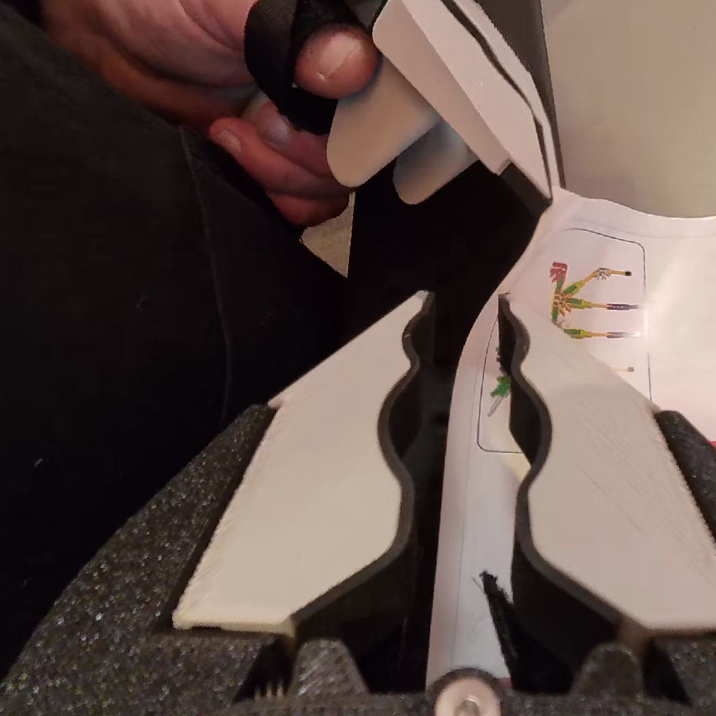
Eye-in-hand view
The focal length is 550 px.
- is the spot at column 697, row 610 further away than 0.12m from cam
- No.
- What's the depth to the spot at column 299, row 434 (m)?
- Around 0.093m.
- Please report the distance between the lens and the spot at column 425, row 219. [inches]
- Around 9.3in.
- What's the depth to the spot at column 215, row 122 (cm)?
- Around 22.3cm.
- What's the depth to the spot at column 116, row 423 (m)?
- Around 0.155m.
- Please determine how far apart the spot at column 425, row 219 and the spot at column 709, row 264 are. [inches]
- Around 4.5in.
